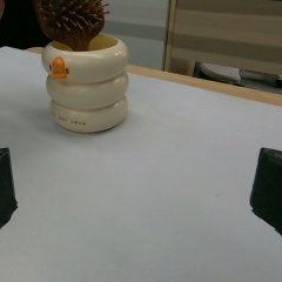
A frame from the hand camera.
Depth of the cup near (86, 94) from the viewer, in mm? It's about 284 mm away.
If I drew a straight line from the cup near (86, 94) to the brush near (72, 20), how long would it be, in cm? My estimate is 8.5 cm.
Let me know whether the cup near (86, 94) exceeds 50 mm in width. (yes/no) yes
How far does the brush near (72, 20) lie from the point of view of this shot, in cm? Looks like 28.6 cm.
